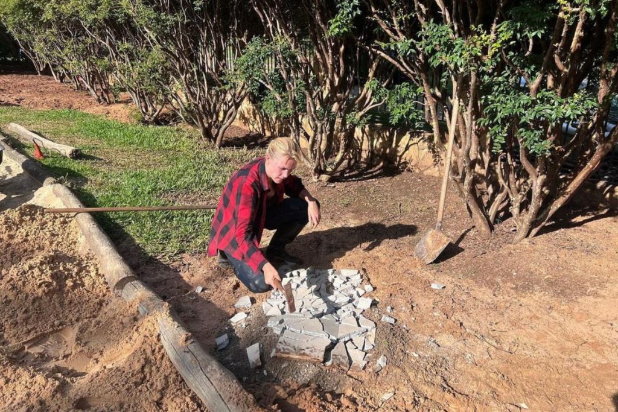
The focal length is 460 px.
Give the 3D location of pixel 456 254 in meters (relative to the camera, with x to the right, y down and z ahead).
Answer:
(1.40, 0.46, 4.34)

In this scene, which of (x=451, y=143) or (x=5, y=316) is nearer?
(x=5, y=316)

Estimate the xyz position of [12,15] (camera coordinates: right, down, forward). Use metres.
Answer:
(-8.33, -5.37, 12.84)

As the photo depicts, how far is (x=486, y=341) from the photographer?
10.2 feet

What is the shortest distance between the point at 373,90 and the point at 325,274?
2790 millimetres

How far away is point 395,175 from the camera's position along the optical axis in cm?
653

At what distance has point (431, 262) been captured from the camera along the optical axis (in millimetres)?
4152

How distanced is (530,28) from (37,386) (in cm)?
425

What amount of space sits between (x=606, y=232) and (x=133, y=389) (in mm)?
4472

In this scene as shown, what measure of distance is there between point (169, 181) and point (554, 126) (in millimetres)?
4728

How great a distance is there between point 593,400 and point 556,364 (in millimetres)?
301

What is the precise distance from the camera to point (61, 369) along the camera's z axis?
290 cm

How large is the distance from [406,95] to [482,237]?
1740 mm

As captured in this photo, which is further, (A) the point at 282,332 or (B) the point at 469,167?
(B) the point at 469,167

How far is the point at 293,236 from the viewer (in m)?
4.20

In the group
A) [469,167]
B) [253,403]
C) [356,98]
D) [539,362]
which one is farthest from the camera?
[356,98]

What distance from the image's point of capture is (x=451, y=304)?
11.5ft

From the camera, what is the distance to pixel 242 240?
3.26 metres

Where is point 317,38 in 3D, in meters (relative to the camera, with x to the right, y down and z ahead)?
(0.10, -2.16, 5.87)

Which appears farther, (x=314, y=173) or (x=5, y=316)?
(x=314, y=173)

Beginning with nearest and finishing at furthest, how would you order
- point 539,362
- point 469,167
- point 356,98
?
1. point 539,362
2. point 469,167
3. point 356,98

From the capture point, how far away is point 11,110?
11.9 metres

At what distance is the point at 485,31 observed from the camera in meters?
3.69
